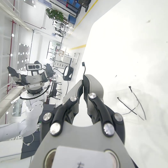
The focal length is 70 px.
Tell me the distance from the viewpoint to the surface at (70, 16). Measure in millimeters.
3711
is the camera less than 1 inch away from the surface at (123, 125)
No
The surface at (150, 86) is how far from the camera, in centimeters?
20.2
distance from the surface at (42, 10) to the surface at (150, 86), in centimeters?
735.5
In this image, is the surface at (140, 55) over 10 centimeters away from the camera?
Yes
